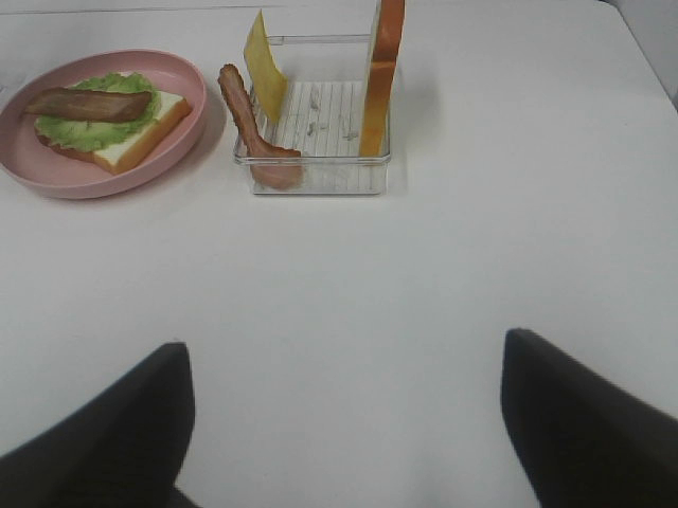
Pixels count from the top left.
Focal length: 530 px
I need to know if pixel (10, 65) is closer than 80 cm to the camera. yes
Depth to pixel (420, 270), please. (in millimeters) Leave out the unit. 414
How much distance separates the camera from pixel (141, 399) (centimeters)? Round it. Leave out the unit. 9
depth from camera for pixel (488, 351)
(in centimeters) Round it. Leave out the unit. 37
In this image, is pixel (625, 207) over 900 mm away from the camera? no
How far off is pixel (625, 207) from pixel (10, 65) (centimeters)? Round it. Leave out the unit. 68
